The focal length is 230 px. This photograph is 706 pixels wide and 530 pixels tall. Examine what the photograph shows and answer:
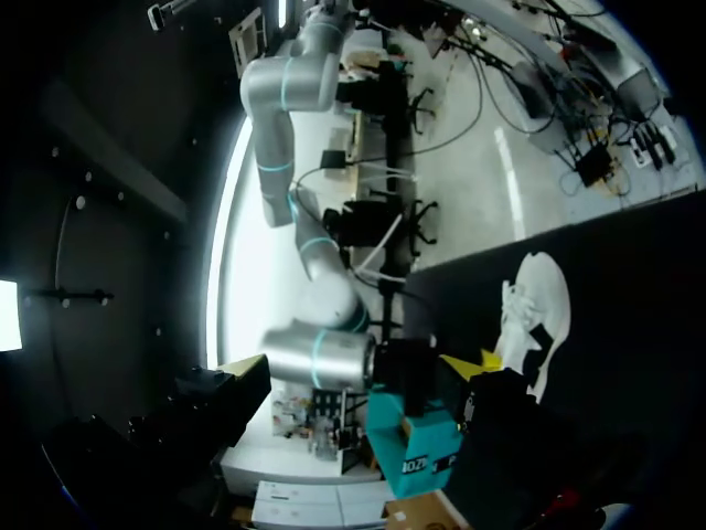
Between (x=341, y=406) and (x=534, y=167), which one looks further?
(x=341, y=406)

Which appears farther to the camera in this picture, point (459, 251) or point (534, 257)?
point (459, 251)

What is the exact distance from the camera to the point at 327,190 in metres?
3.325

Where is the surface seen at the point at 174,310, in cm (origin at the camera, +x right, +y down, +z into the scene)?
(-251.7, 54.4, 251.1)

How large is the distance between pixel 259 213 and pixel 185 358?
8.029ft

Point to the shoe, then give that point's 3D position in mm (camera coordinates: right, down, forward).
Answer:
(537, 310), at (273, 58, 266)

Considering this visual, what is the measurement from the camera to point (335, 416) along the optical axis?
2.660 m

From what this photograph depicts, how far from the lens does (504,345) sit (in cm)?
28.7

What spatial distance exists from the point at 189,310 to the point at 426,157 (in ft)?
12.281

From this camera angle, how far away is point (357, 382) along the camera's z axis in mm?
298

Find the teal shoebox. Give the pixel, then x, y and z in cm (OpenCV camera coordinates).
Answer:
(410,443), at (12.6, 38.7, 41.1)

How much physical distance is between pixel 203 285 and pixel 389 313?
2569 millimetres

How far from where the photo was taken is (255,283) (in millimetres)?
3048

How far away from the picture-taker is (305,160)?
332.7cm

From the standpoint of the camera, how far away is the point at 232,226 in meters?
3.072

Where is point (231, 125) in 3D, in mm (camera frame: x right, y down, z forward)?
(-2071, -2448, 2920)

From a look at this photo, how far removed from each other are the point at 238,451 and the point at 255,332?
2.142 meters

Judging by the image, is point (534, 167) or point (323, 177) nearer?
point (534, 167)

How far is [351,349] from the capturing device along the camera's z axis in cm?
31.5
